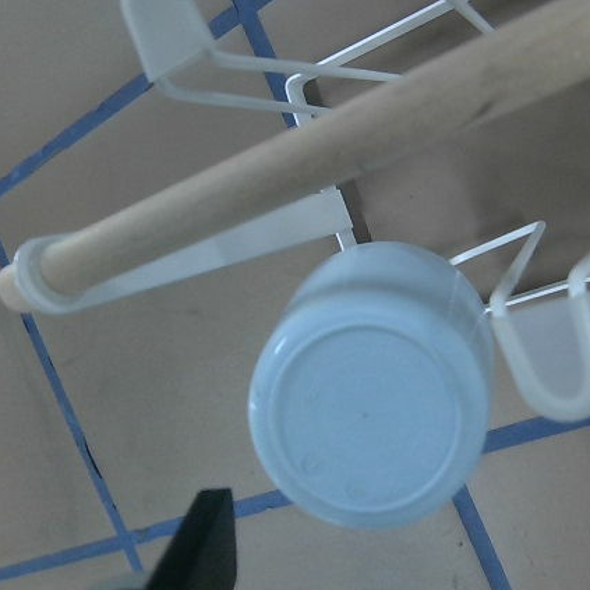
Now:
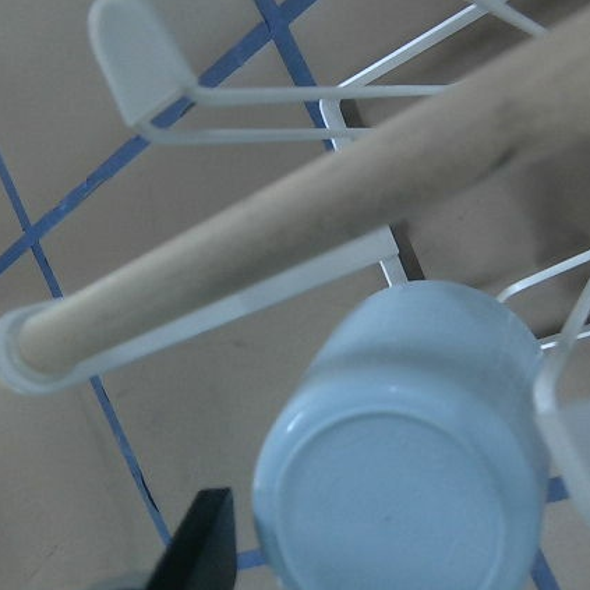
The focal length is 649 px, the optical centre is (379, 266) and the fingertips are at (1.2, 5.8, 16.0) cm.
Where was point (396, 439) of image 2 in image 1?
[372, 349]
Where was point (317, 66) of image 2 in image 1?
[283, 51]
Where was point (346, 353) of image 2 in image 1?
[325, 286]
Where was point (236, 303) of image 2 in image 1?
[217, 252]
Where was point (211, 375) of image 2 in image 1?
[162, 343]
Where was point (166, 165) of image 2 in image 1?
[126, 138]
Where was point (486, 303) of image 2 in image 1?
[437, 259]
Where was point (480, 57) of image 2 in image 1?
[435, 51]
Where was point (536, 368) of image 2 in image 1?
[481, 311]
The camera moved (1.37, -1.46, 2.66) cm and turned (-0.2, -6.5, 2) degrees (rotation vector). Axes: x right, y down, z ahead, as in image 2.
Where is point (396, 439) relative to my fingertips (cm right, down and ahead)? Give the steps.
Same point in image 1: (372, 349)
Lens distortion: small
Corrected for the turn = (372, 349) rotated by (0.2, 6.5, -2) degrees = (449, 346)
Disparity in y = 346 - 439 = -93 px
Pixels from centre = 346 - 266 = 80 px
Depth = (focal length · move down - pixels from centre · move ahead) / disparity = (649 · (-1.46) - 80 · 2.66) / (-93) = (-947.54 - 212.8) / (-93) = -1160.34 / (-93) = 12.5 cm
Right of the camera = (x - centre x) · depth / focal length = (396 - 379) · 12.5 / 649 = 0.3 cm
Down from the camera = (y - centre y) · depth / focal length = (439 - 266) · 12.5 / 649 = 3.3 cm
Offset = (right, down, depth) - fingertips = (0.3, 3.3, 12.5) - (1.2, 5.8, 16.0) = (-0.9, -2.5, -3.5) cm
Would closing now pinch that exact spot? no
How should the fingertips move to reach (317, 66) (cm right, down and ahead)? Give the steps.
Same point in image 1: (283, 51)
Lens distortion: small
Corrected for the turn = (283, 51) rotated by (0.2, 6.5, -2) degrees = (350, 53)
Disparity in x = 350 - 317 = 33 px
Pixels from centre = 350 - 379 = -29 px
Depth = (focal length · move right - pixels from centre · move ahead) / disparity = (649 · 1.37 - (-29) · 2.66) / 33 = (889.13 - (-77.14)) / 33 = 966.27 / 33 = 29.3 cm
Right of the camera = (x - centre x) · depth / focal length = (317 - 379) · 29.3 / 649 = -2.8 cm
Down from the camera = (y - centre y) · depth / focal length = (66 - 266) · 29.3 / 649 = -9.0 cm
Offset = (right, down, depth) - fingertips = (-2.8, -9.0, 29.3) - (1.2, 5.8, 16.0) = (-4.0, -14.8, 13.3) cm
Would closing now pinch that exact spot? no
